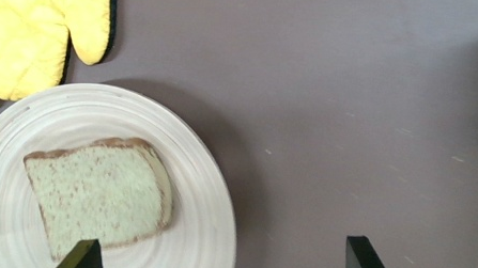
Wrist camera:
Q: In the real world, how wide is the bread? Give it in metres. Use a full sentence.
A: Side to side, the width of the bread is about 0.139 m.
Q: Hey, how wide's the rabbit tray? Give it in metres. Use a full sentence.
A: I can't spot any rabbit tray.
Q: Find a plate. Give the pixel, then the depth in metres.
A: (x=191, y=263), 0.417 m
